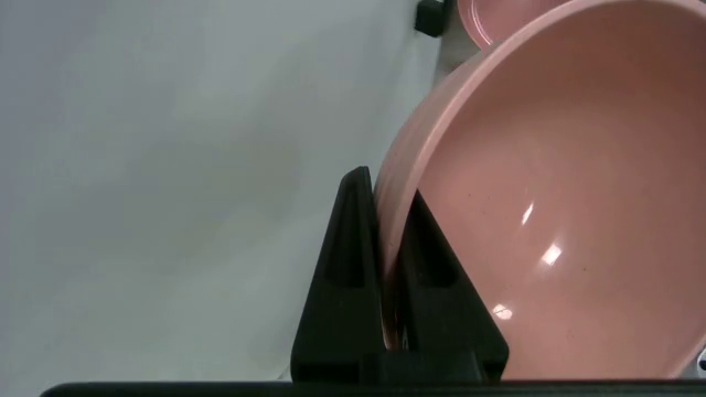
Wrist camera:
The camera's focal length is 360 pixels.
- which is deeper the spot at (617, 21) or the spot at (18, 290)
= spot at (18, 290)
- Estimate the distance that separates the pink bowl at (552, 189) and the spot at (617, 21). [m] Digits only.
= 0.072
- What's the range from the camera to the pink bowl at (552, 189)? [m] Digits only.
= 0.158
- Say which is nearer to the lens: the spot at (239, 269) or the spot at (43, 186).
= spot at (43, 186)
